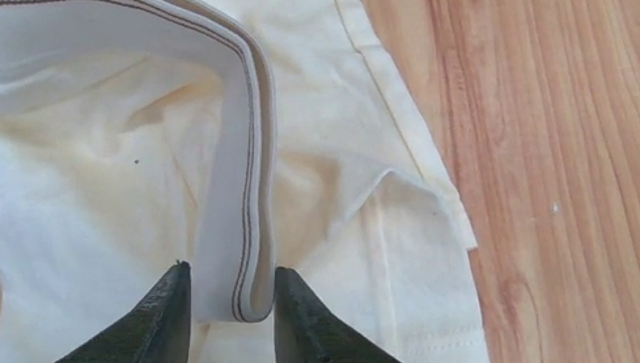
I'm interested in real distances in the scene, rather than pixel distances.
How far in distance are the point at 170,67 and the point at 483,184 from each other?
0.114m

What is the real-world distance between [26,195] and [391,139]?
0.132 meters

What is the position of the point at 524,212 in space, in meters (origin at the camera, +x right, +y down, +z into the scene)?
(0.067, 0.011, 0.200)

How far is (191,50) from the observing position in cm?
16.9

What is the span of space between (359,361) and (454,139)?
131mm

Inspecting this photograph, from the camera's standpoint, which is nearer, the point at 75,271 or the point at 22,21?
the point at 22,21

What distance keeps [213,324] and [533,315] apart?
0.359 feet

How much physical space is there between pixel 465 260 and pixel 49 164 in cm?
15.0

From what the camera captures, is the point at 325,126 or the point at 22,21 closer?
the point at 22,21

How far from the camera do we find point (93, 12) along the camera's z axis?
6.01 inches

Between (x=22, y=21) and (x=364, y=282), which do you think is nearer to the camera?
(x=22, y=21)

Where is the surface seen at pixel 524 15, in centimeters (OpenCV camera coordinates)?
(6.9, -5.7, 20.8)

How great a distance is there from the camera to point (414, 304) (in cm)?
19.9

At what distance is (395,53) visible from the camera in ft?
0.692

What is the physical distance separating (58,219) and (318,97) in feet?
0.343

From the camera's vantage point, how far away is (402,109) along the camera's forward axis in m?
0.207

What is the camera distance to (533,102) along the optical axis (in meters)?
0.204

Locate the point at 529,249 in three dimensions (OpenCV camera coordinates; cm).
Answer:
(6.9, 2.3, 19.9)

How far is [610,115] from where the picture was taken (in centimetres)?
20.2

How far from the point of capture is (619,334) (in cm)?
19.3

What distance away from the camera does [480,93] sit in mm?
206
